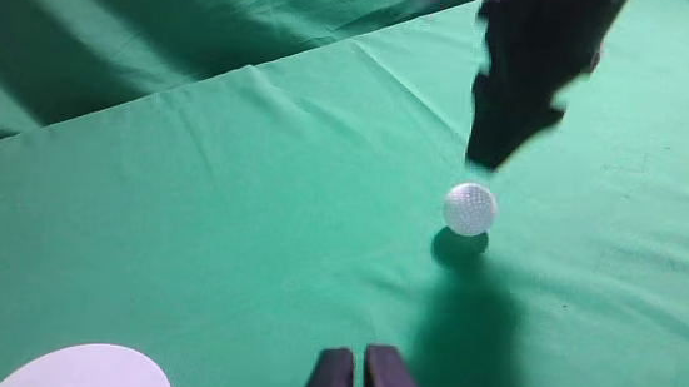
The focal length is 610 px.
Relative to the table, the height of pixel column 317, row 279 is 0.0 cm.
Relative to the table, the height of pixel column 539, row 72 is 16.2 cm.
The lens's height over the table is 32.5 cm.
